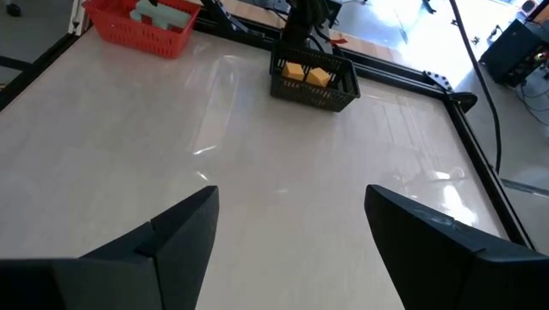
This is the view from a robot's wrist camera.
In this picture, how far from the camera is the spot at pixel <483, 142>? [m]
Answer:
roughly 2.013 m
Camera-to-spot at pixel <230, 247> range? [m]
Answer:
roughly 0.304 m
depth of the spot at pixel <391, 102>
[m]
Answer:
roughly 0.572 m
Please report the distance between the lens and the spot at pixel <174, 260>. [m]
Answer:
roughly 0.067 m
